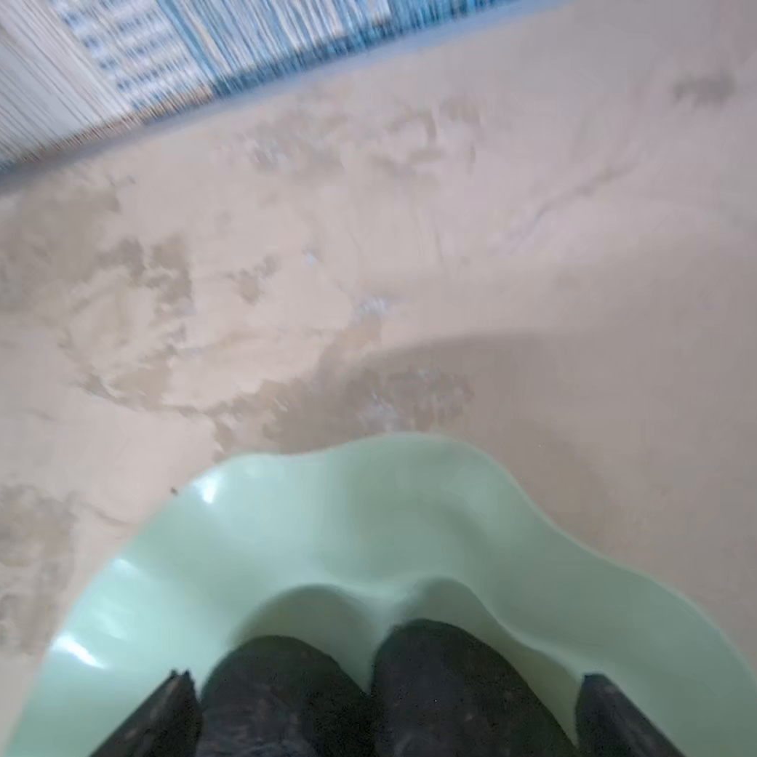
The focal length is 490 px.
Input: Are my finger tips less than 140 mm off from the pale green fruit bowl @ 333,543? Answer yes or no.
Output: yes
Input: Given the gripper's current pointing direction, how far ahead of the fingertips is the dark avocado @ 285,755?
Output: About 2.4 cm.
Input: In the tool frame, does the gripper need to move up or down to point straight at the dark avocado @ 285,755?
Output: Shift down.
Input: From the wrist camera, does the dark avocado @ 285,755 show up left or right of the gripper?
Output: Pretty sure it's left.
